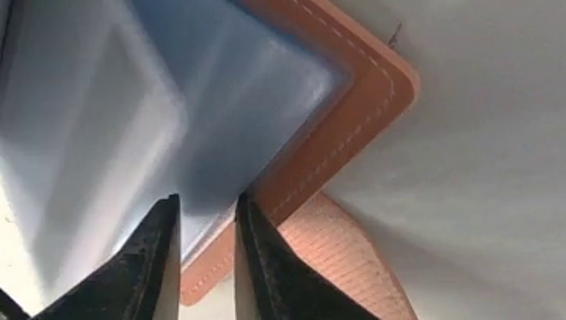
Q1. depth of point <257, 217>
A1. Roughly 128 mm

Q2. please estimate depth for point <497, 149>
A2. Roughly 120 mm

Q3. At what distance from the camera does point <181, 83> appear?
A3. Roughly 124 mm

Q4. Is point <143, 165> less than 80 mm out from the lens? Return a boolean.
A4. False

Q5. Compared with point <118, 49>, is point <101, 225> closer to the camera? Return a boolean.
A5. False

Q6. How far away from the viewer does point <496, 57> sit?
A6. Roughly 109 mm

